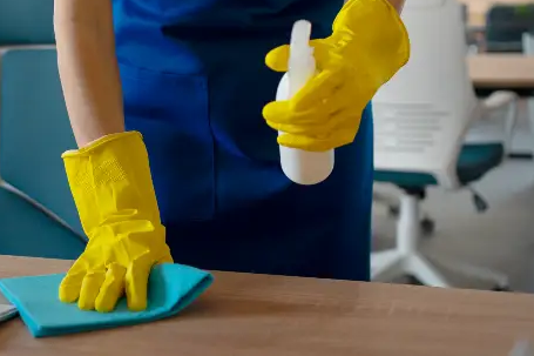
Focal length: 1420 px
Measure the straight-line distance from the yellow rubber glove at [113, 223] to the white spray bottle at [286, 89]. Give it in meters. -> About 0.26 meters
Depth estimate for the yellow rubber glove at [113, 223], please. Give it in meters. -> About 1.71 meters
What's the camera depth reading for the teal cleaning cloth (meters)? -> About 1.52 meters
Checking: how far is the spray nozzle from my camera right now (meters)? -> About 1.61 meters
how far apart the teal cleaning cloth at [80, 321] and the spray nozzle at [301, 55]
Give it in meters. -> About 0.38 meters
How far off is point [167, 28] from point [92, 197] (meters)? -> About 0.34 meters
How far away from the viewer does the white spray bottle at [286, 89] sit (meters)? -> About 1.66 meters
Give me the range from the camera to point [154, 64]. Give it in meters. -> About 2.03 meters
